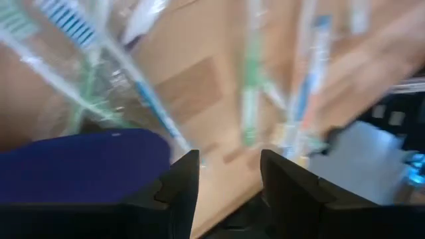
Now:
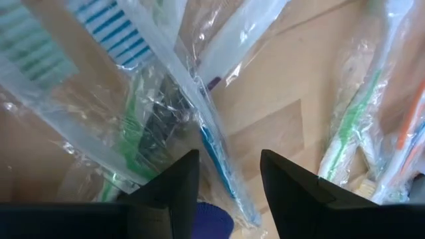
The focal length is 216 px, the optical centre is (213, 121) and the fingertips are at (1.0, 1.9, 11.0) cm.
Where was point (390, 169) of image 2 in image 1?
[299, 114]
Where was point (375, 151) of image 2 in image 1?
[281, 98]
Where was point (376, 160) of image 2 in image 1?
[284, 106]
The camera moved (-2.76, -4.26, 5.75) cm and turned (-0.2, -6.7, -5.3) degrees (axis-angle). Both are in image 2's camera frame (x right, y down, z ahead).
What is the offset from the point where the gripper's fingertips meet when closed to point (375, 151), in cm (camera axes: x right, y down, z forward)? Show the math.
Match in image 1: (281, 98)
Lens distortion: small
Corrected for the turn = (281, 98) rotated by (0.2, 6.7, 5.3) degrees = (312, 104)
Disparity in x = 312 − 375 = -63 px
Pixels from centre = 312 − 213 = 99 px
Depth = (focal length × move right − pixels from centre × move ahead) ÷ disparity = (216 × (-2.76) − 99 × 5.75) ÷ (-63) = (-596.16 − 569.25) ÷ (-63) = -1165.41 ÷ (-63) = 18.5 cm
Right of the camera ≈ 14.1 cm
Down from the camera ≈ 2.5 cm
From the fingertips = (right, down, depth) − fingertips = (14.1, 2.5, 18.5) − (1.0, 1.9, 11.0) = (13.1, 0.6, 7.5) cm
Between the fingers? no
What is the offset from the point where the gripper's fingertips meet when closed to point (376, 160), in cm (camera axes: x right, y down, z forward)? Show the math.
Match in image 1: (284, 106)
Lens distortion: small
Corrected for the turn = (284, 106) rotated by (0.2, 6.7, 5.3) degrees = (314, 113)
Disparity in x = 314 − 376 = -62 px
Pixels from centre = 314 − 213 = 101 px
Depth = (focal length × move right − pixels from centre × move ahead) ÷ disparity = (216 × (-2.76) − 101 × 5.75) ÷ (-62) = (-596.16 − 580.75) ÷ (-62) = -1176.91 ÷ (-62) = 19.0 cm
Right of the camera ≈ 14.5 cm
Down from the camera ≈ 3.5 cm
From the fingertips = (right, down, depth) − fingertips = (14.5, 3.5, 19.0) − (1.0, 1.9, 11.0) = (13.5, 1.6, 8.0) cm
Between the fingers? no
